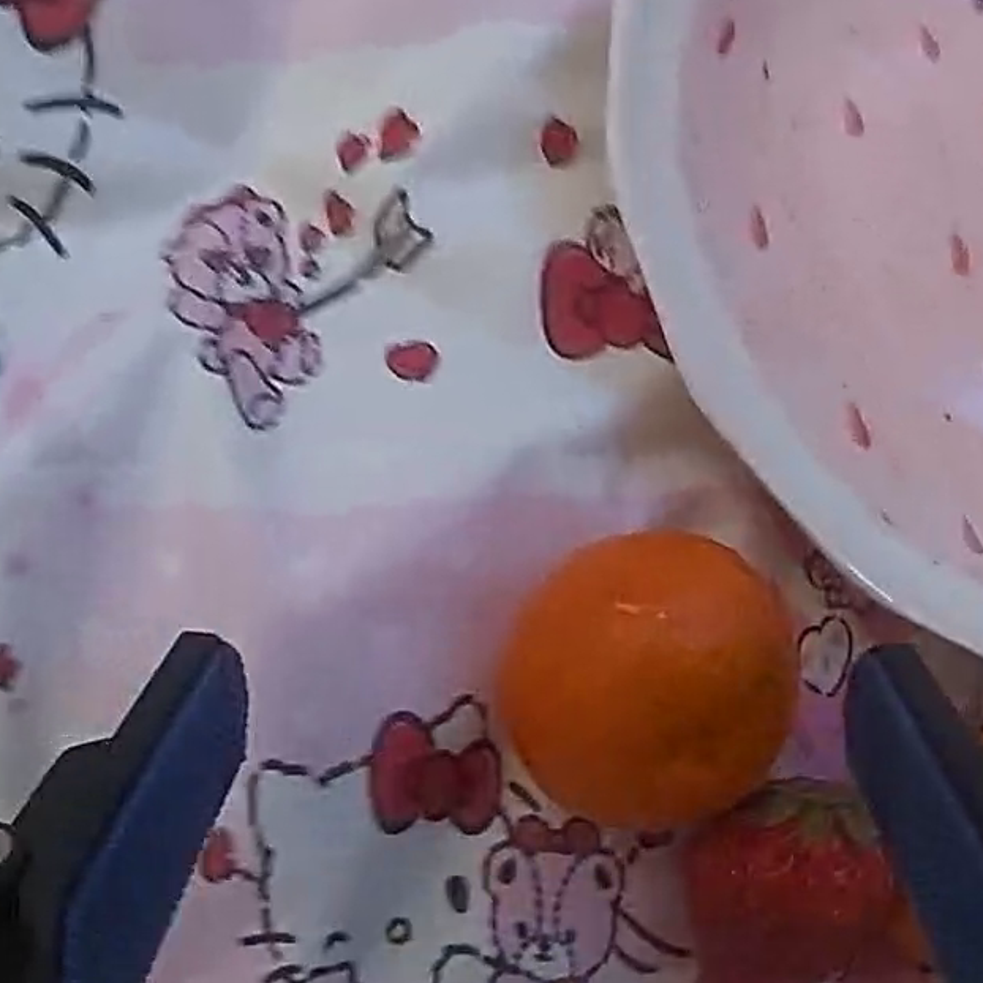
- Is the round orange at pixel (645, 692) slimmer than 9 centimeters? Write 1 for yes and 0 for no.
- 1
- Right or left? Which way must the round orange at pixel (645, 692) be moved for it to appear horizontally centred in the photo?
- left
